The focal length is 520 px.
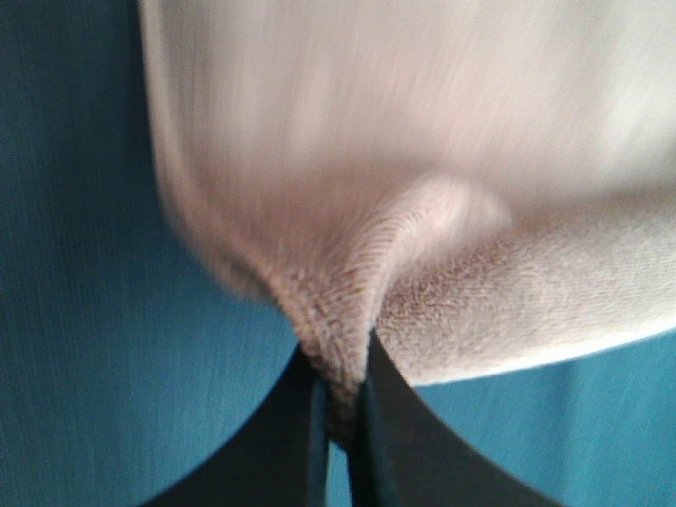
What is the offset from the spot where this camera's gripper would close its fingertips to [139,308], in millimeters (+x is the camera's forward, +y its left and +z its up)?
(43, 61, 7)

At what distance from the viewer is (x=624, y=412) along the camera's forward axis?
0.288 metres

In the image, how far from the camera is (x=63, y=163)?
14.8 centimetres

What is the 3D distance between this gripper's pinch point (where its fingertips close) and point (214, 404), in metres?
0.077

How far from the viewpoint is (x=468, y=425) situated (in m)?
0.237

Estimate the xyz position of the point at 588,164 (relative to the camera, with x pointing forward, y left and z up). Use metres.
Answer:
(0.212, -0.102, 0.027)

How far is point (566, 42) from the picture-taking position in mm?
202

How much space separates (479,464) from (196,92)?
130 mm

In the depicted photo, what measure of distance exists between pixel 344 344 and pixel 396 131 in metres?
0.099

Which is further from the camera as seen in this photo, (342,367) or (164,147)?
(164,147)

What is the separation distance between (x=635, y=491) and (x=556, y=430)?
0.091 meters

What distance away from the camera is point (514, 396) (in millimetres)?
248

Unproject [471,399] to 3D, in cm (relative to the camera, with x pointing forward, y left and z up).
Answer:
(23.6, -6.1, -7.6)

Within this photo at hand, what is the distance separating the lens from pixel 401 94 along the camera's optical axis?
181 millimetres

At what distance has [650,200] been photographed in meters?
0.222

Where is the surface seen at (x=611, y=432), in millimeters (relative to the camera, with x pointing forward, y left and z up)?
(285, -149, -109)

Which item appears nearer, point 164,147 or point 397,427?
point 397,427

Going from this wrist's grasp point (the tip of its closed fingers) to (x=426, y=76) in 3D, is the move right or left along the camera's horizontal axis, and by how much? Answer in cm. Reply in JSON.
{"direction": "right", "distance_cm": 3.2}

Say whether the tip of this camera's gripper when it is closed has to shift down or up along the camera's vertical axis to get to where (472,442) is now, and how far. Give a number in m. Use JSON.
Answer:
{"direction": "down", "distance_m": 0.065}

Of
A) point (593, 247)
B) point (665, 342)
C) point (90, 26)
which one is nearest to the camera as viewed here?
point (90, 26)

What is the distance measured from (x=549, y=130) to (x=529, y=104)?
14 mm

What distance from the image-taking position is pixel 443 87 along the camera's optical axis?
0.186 m

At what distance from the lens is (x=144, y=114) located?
155mm

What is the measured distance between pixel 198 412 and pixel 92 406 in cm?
3.3

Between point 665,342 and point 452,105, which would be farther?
point 665,342

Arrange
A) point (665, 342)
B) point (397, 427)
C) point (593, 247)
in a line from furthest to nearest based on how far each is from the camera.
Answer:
point (665, 342), point (593, 247), point (397, 427)

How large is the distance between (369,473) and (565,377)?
0.725 ft
